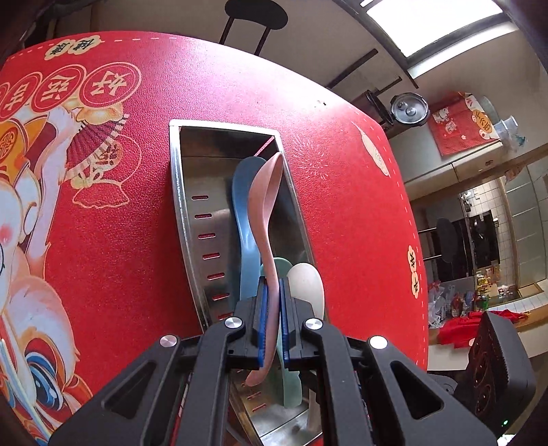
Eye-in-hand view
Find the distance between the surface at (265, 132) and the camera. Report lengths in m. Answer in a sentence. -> Seen from the camera, the surface at (265, 132) lies at a depth of 0.169 metres.
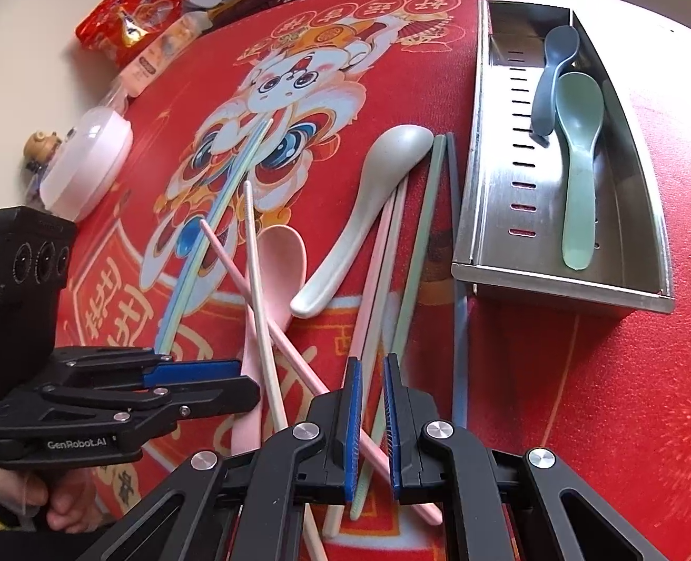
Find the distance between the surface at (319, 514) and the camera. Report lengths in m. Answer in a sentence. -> Seen from the camera, the surface at (319, 514) lies at a depth of 0.138 metres.
